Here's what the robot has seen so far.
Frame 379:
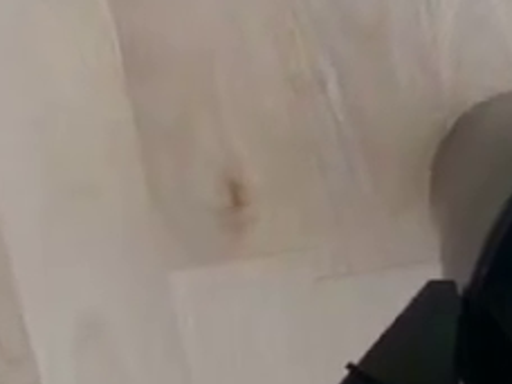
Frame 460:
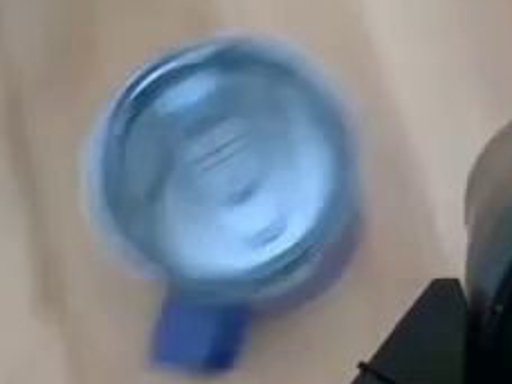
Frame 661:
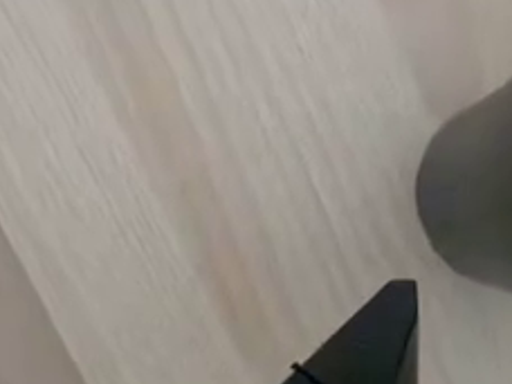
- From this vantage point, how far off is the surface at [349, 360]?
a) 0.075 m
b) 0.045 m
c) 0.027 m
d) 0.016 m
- a) 0.075 m
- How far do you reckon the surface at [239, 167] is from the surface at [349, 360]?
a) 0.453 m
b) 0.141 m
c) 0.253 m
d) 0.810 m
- b) 0.141 m
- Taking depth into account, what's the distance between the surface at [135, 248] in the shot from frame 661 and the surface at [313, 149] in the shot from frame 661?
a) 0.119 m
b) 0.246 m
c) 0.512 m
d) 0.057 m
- d) 0.057 m
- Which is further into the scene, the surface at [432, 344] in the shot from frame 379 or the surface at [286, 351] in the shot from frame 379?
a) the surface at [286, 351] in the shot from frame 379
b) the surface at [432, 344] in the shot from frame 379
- a) the surface at [286, 351] in the shot from frame 379
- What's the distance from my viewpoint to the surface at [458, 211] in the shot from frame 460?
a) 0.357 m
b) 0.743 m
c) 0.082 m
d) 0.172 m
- a) 0.357 m
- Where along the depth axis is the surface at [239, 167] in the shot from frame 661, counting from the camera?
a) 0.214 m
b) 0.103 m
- a) 0.214 m
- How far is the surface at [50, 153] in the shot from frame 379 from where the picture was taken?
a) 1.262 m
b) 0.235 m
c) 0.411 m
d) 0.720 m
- b) 0.235 m
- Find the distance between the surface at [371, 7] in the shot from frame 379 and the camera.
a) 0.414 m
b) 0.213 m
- b) 0.213 m
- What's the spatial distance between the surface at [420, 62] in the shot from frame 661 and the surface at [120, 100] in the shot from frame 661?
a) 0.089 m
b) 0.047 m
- a) 0.089 m
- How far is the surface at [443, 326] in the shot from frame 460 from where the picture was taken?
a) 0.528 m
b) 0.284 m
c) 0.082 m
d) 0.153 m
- c) 0.082 m
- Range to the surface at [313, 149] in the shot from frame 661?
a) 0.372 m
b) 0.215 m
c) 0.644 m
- b) 0.215 m
